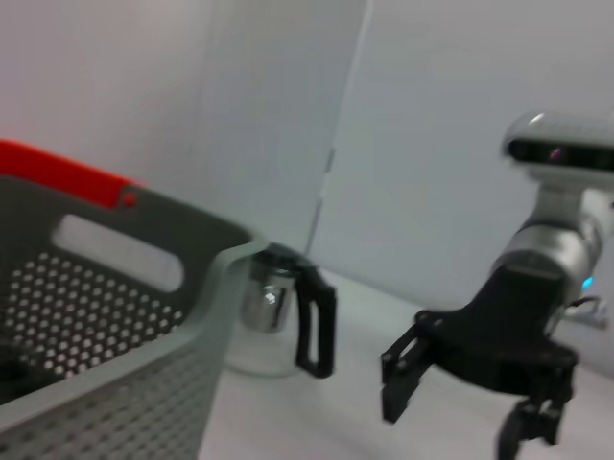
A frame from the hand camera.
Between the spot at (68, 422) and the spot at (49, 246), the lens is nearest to the spot at (68, 422).
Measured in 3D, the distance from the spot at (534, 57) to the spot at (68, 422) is 80.6 cm.
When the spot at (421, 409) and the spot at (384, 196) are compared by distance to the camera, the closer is the spot at (421, 409).
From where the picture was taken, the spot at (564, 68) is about 81.9 cm away.
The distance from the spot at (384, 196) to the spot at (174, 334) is 71.9 cm.
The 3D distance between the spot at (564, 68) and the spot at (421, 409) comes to 52.6 cm.
